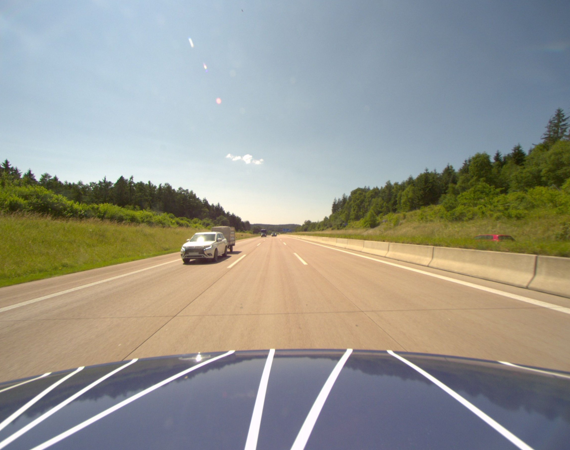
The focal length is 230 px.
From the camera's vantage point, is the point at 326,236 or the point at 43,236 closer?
the point at 43,236

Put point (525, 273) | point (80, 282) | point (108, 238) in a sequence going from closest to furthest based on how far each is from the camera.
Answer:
point (525, 273)
point (80, 282)
point (108, 238)

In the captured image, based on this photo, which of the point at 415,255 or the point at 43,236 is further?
the point at 43,236

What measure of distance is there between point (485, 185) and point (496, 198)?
4502 mm

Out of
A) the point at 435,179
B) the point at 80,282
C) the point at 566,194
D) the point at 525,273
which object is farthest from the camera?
the point at 435,179

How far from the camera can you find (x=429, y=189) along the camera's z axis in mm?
74742

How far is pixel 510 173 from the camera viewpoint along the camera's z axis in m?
53.5

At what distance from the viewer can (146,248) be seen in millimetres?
20922

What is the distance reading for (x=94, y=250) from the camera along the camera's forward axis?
611 inches

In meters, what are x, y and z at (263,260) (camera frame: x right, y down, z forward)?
(-1.29, 2.10, 13.17)

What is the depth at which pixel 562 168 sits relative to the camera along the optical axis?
130ft

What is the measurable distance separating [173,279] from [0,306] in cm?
421

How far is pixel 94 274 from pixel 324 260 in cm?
1114

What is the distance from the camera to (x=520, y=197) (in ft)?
127

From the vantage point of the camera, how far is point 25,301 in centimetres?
570

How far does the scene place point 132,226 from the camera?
2623 cm

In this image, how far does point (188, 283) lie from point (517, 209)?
49.2m

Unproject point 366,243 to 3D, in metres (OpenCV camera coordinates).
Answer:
(5.47, 1.29, 15.71)

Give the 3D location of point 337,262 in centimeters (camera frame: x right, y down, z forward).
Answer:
(263, 196, 1180)

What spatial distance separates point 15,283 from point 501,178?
82811 mm

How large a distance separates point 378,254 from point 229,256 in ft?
31.5

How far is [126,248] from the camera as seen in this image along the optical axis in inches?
741

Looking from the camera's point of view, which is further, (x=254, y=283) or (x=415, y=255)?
(x=415, y=255)
